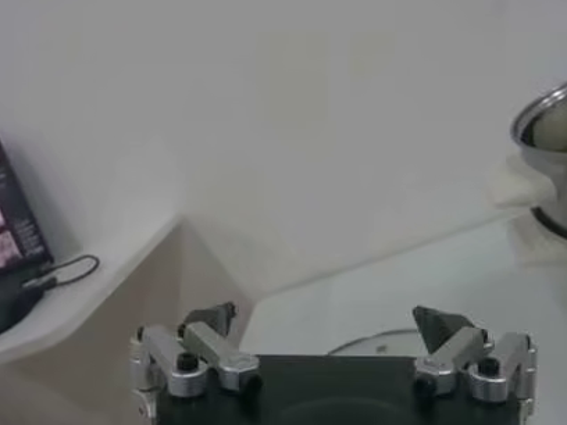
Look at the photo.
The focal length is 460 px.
Input: Along the viewing direction, how far away is the point at (x=420, y=232)? Reply in plain English.
Output: Somewhere near 74.2 cm.
Input: I'm trying to figure out if the point at (x=331, y=103) or the point at (x=414, y=329) is closer to the camera. Which? Reply in plain English.
Output: The nearer one is the point at (x=414, y=329).
Input: What is the distance between the camera and the point at (x=228, y=95)? Reply in plain English.
Output: It's 74.4 cm away.
Input: How far away does the point at (x=317, y=90) sit from the point where this was shot? Reply in plain English.
Output: It's 71.0 cm away.
Input: Depth to the point at (x=138, y=161), please. Reply in plain English.
Output: 81.7 cm or so.
Input: How far off is the point at (x=317, y=90) from the point at (x=414, y=329)? Reply in plain English.
Output: ~38.1 cm
Input: Depth reading at the point at (x=148, y=145)? Reply in plain English.
Output: The depth is 80.2 cm.
Input: Distance of the point at (x=228, y=95) relative to the point at (x=331, y=103)? Reply in plain English.
Output: I get 16.8 cm.
